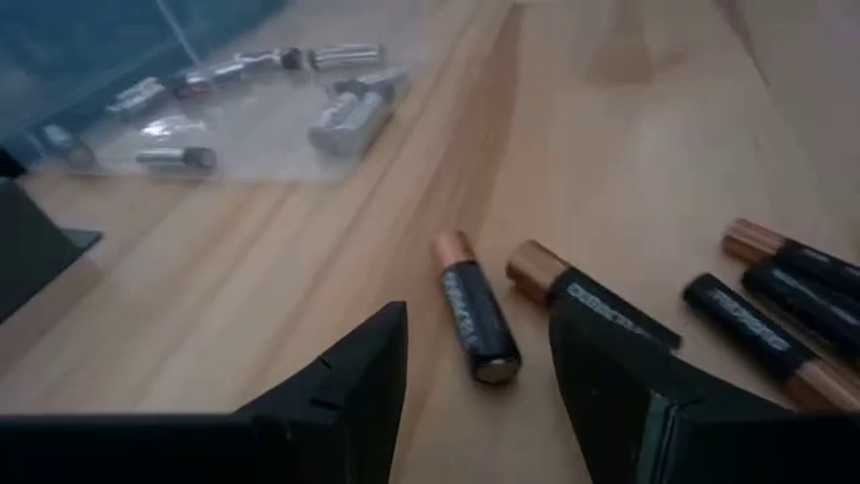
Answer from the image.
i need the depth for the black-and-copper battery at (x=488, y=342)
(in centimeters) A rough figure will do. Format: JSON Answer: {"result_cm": 11}
